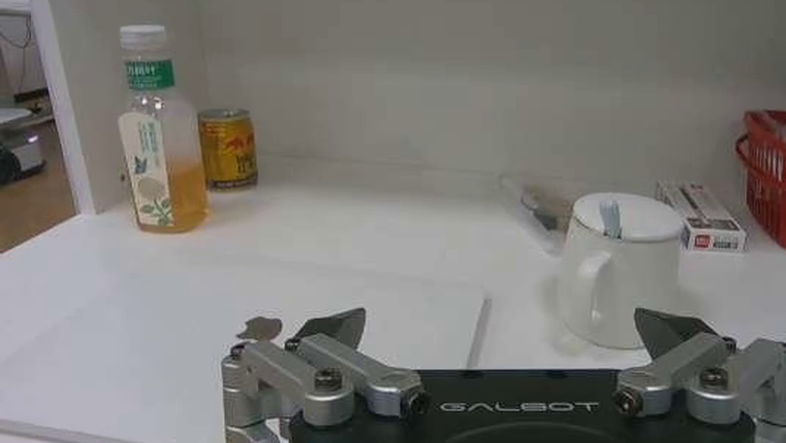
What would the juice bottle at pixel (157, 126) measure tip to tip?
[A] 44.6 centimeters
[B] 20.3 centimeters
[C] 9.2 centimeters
[B]
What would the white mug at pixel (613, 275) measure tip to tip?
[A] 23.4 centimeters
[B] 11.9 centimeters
[B]
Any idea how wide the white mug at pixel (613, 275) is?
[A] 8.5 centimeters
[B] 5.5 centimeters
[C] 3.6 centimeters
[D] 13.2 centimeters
[A]
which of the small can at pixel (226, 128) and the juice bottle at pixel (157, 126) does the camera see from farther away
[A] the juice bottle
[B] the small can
[B]
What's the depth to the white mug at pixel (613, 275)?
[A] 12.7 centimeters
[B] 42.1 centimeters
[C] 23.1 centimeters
[B]
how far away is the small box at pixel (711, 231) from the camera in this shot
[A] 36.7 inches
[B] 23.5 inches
[B]
